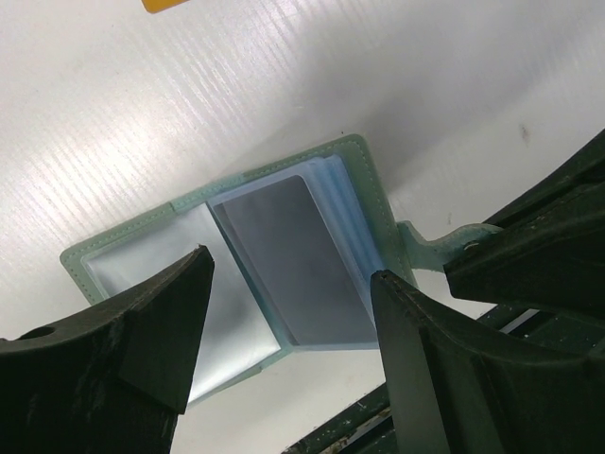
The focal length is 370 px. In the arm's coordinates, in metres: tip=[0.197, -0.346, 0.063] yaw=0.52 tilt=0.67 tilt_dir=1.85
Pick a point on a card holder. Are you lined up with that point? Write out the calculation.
Card holder: pixel (297, 231)
Going straight down, the gripper lands at: (282, 262)
Offset right in the picture ≈ 0.006 m
Offset up in the picture ≈ 0.016 m
Picture right, in the arm's axes = (cos(yaw), sin(yaw)) = (cos(0.52), sin(0.52)) = (0.868, 0.497)
Picture up, in the arm's axes = (-sin(yaw), cos(yaw)) = (-0.497, 0.868)
Move = offset right * picture right + offset up * picture up = 0.006 * (0.868, 0.497) + 0.016 * (-0.497, 0.868) = (-0.003, 0.017) m
Goal = tip + move = (0.197, -0.346) + (-0.003, 0.017) = (0.194, -0.329) m
Length of the move = sqrt((-0.003)^2 + 0.017^2) = 0.017 m
Lined up (within 0.02 m)? 0.017 < 0.02, so yes
